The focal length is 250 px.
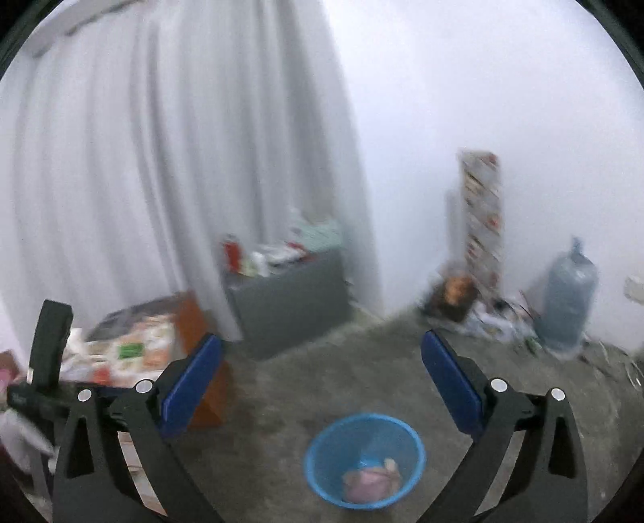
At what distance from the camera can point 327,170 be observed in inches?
50.59

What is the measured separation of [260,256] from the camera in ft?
3.489

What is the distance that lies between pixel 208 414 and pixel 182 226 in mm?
853

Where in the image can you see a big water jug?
(568, 306)

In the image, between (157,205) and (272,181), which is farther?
(272,181)

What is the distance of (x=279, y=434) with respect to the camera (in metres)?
0.709

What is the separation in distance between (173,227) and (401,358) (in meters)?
1.195

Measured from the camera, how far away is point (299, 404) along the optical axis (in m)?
0.836

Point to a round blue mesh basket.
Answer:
[318,477]

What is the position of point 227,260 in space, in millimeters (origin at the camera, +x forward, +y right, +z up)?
(1255, -488, 27)

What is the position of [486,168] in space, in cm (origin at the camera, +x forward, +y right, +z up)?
(84.1, 72.4, 42.2)

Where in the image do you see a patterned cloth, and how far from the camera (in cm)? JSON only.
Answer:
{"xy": [133, 350], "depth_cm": 45.8}

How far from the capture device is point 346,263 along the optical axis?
1357 mm

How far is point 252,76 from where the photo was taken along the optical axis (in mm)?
1034

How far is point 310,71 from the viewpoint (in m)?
1.078

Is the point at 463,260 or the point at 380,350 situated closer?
the point at 380,350

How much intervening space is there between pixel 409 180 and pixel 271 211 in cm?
75.8

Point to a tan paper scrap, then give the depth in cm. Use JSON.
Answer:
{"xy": [391, 467], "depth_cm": 48.3}

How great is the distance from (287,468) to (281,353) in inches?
25.01

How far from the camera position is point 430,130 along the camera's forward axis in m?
1.142

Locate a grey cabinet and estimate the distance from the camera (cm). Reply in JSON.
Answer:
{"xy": [286, 298], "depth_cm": 111.9}
